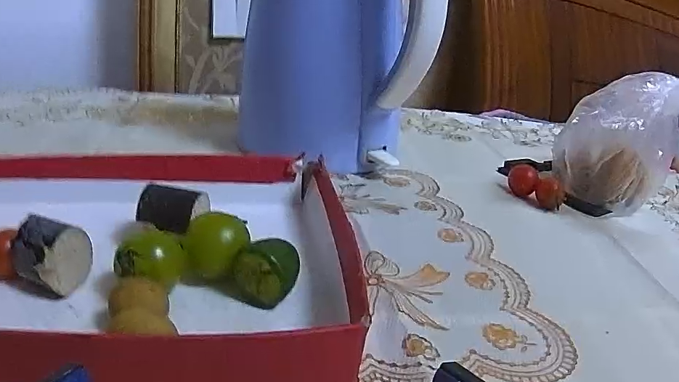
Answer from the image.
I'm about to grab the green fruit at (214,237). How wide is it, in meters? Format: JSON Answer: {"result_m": 0.029}
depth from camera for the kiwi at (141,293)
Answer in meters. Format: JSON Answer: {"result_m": 0.229}
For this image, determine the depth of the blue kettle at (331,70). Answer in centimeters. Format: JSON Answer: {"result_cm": 41.7}
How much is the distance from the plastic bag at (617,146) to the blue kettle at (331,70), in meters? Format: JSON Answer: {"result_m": 0.240}
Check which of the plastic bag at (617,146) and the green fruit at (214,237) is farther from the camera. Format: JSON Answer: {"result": "plastic bag"}
